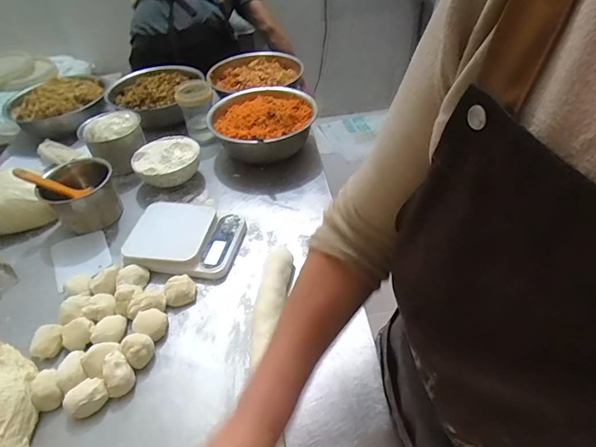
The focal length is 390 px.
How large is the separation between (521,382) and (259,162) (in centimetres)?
74.6

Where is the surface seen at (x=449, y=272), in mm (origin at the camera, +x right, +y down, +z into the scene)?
(89, 29, 227)

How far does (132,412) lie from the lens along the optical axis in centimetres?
50.8

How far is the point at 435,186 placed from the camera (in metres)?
0.24

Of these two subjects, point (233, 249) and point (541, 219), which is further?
point (233, 249)

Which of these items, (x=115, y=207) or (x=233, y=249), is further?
(x=115, y=207)

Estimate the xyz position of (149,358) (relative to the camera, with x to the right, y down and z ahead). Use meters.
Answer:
(-0.212, 0.192, 0.556)

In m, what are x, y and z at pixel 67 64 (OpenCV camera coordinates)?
(-1.164, -0.801, 1.962)

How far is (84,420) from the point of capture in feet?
1.66

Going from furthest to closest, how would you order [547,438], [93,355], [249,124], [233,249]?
[249,124] → [233,249] → [93,355] → [547,438]

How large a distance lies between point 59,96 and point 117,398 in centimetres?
83.1

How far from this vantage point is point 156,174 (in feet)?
2.61

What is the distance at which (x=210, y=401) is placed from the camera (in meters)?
0.52

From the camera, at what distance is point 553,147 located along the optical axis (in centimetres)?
17.4

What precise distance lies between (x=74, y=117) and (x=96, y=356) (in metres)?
0.71

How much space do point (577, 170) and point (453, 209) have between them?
0.214 feet

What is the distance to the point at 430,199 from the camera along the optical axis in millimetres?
244

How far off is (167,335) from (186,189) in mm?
351

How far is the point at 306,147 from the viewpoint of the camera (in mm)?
888

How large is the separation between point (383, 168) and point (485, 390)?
20.2cm

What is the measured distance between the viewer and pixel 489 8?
198 millimetres

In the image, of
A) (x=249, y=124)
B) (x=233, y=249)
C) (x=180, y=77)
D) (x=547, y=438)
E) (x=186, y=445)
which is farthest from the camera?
(x=180, y=77)

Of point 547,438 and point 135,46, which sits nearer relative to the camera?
point 547,438
